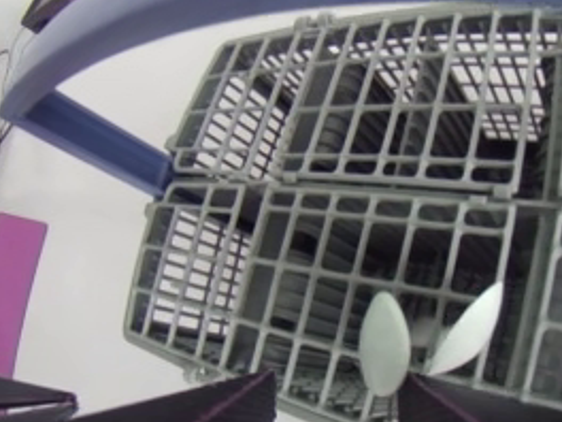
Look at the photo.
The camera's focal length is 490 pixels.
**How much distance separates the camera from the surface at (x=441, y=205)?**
approximately 130 millimetres

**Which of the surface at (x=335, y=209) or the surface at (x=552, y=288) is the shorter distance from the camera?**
the surface at (x=552, y=288)

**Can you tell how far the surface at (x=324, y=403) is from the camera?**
approximately 134 millimetres

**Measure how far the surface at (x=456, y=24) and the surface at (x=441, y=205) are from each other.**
approximately 67 millimetres

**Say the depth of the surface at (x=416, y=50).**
approximately 157 millimetres

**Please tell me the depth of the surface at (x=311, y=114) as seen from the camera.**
approximately 177 millimetres

